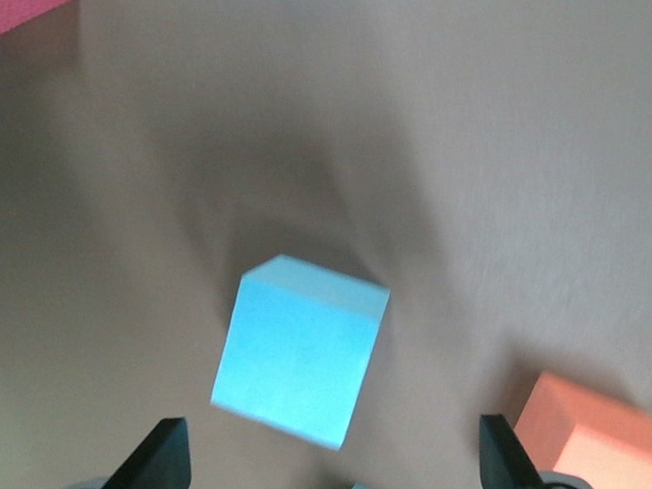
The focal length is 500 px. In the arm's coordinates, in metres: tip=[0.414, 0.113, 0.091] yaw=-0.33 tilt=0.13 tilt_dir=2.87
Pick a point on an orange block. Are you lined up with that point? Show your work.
Orange block: pixel (574, 432)
Where the gripper would land: (353, 375)
Error right in the image ≈ 0.090 m
Error up in the image ≈ -0.022 m
Image right, in the arm's axes = (cos(yaw), sin(yaw)) = (cos(-0.33), sin(-0.33)) = (0.946, -0.324)
Image up, in the arm's axes = (-sin(yaw), cos(yaw)) = (0.324, 0.946)
Move = error right × image right + error up × image up = 0.090 × (0.946, -0.324) + (-0.022) × (0.324, 0.946) = (0.078, -0.050) m
Target = tip + move = (0.414, 0.113) + (0.078, -0.050) = (0.492, 0.063) m
Length of the move = √(0.078² + (-0.050)²) = 0.093 m
Lined up (within 0.02 m)? 0.093 ≥ 0.02, so no
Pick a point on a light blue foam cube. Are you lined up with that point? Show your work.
Light blue foam cube: pixel (304, 327)
Where the gripper would land: (353, 375)
Error right in the image ≈ -0.021 m
Error up in the image ≈ 0.020 m
Image right, in the arm's axes = (cos(yaw), sin(yaw)) = (cos(-0.33), sin(-0.33)) = (0.946, -0.324)
Image up, in the arm's axes = (-sin(yaw), cos(yaw)) = (0.324, 0.946)
Move = error right × image right + error up × image up = -0.021 × (0.946, -0.324) + 0.020 × (0.324, 0.946) = (-0.013, 0.026) m
Target = tip + move = (0.414, 0.113) + (-0.013, 0.026) = (0.401, 0.139) m
Length of the move = √((-0.013)² + 0.026²) = 0.029 m
Lined up (within 0.02 m)? 0.029 ≥ 0.02, so no
